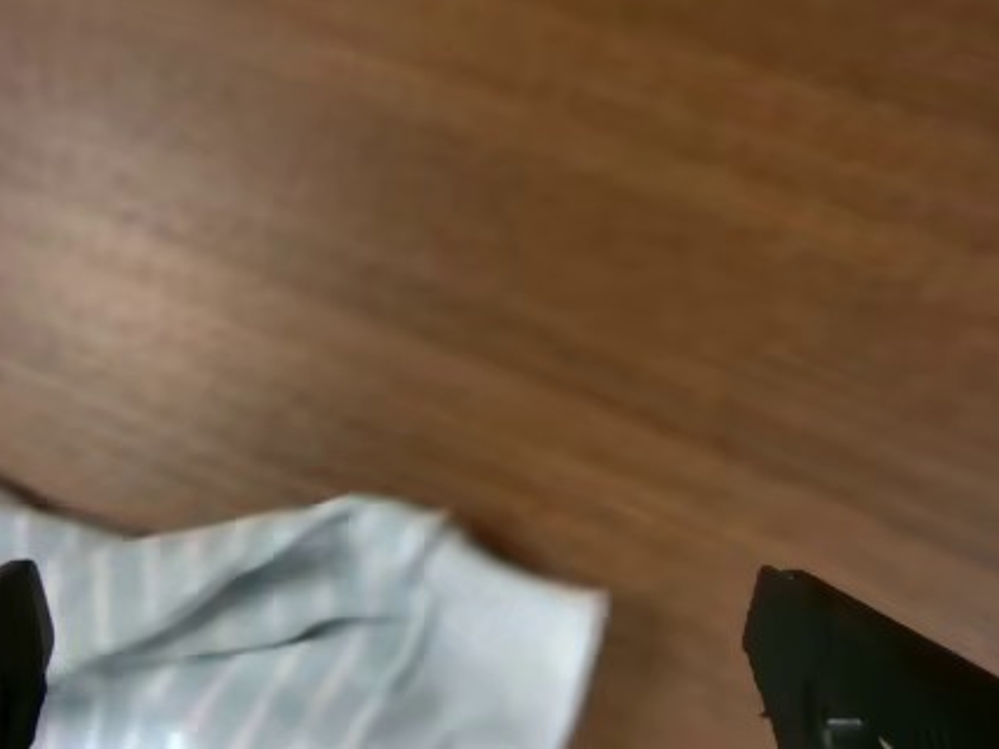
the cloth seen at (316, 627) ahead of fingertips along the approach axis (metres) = 0.057
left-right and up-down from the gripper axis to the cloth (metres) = left by 0.023, down by 0.064
